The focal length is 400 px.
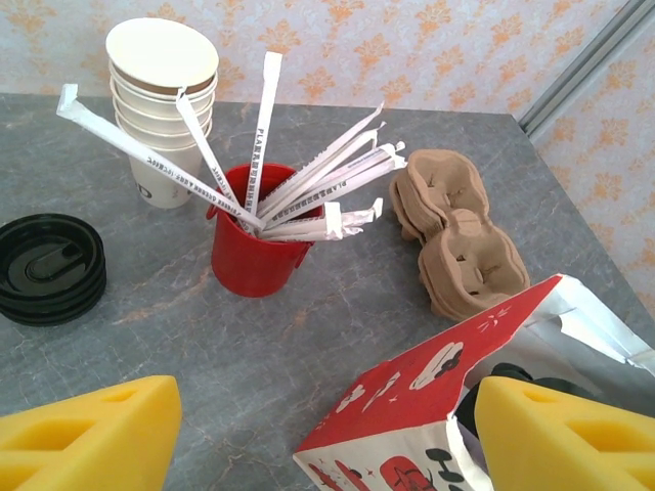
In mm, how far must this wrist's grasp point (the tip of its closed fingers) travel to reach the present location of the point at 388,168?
265

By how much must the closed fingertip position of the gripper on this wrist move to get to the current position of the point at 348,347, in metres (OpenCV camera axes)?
(0.027, 0.076, 0.349)

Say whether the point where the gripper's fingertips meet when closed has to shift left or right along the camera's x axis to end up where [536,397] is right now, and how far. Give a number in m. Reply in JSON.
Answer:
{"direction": "right", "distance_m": 0.042}

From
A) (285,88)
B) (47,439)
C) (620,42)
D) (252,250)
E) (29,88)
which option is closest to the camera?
(47,439)

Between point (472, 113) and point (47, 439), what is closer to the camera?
point (47, 439)

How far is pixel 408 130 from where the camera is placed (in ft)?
2.24

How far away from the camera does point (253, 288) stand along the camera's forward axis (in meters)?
0.42

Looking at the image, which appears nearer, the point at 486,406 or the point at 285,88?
the point at 486,406

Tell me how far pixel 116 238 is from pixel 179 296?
94 mm

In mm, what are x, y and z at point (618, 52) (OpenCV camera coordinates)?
(504, -330, 679)

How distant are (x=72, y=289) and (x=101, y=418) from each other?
309 mm

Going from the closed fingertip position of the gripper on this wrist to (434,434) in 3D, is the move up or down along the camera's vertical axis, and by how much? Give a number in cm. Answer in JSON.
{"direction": "down", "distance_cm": 4.3}

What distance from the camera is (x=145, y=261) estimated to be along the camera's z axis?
16.67 inches

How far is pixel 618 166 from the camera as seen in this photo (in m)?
0.70

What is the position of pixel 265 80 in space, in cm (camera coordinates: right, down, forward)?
(-5.0, -14.6, 35.2)

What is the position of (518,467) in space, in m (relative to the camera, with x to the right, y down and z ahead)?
(0.037, 0.042, 0.075)

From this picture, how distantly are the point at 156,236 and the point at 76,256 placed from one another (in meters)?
0.09

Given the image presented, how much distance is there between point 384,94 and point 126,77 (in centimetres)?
45.6

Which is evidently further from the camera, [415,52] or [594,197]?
[594,197]

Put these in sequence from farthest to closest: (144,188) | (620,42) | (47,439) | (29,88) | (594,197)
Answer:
(594,197) → (620,42) → (29,88) → (144,188) → (47,439)

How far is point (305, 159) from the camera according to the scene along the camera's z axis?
0.57 metres

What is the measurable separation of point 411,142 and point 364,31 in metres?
0.19

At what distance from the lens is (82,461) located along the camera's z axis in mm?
59

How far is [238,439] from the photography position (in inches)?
14.30

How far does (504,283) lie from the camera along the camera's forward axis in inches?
18.40

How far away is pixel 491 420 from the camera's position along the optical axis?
0.09m

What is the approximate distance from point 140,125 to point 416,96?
0.50m
